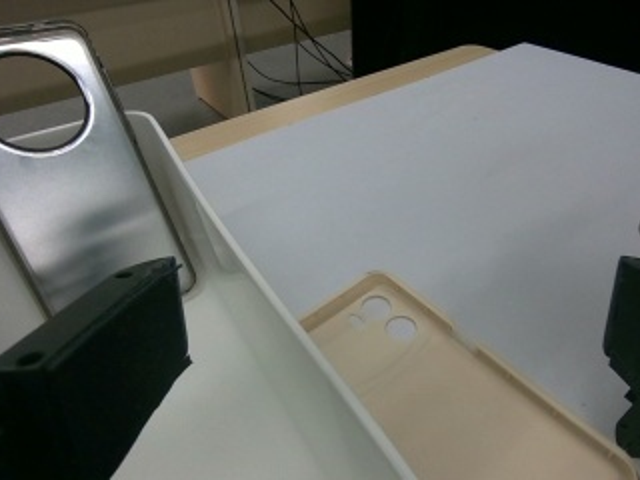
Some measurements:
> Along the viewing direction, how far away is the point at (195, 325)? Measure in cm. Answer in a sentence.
Along the camera's viewing axis, the point at (195, 325) is 26.3 cm out.
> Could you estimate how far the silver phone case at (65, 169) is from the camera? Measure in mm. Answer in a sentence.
The distance between the lens and the silver phone case at (65, 169) is 252 mm.
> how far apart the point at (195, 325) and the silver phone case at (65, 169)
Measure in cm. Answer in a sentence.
From the point at (195, 325) to the silver phone case at (65, 169) it is 11.2 cm.
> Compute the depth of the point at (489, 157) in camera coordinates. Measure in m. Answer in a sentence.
Measured from the camera, the point at (489, 157) is 0.387 m away.
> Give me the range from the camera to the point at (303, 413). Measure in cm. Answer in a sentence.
In camera coordinates, the point at (303, 413) has a depth of 19.0 cm.
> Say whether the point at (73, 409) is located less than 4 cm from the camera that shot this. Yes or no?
No
